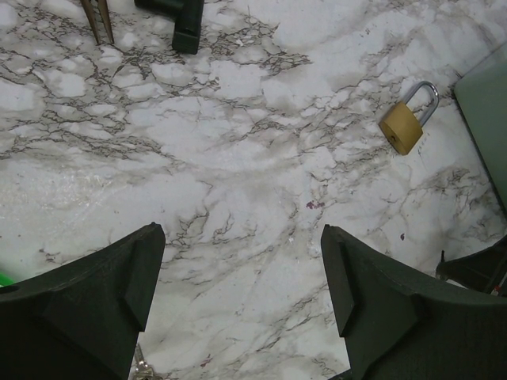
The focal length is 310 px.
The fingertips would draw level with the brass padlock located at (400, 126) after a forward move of 0.240 metres.
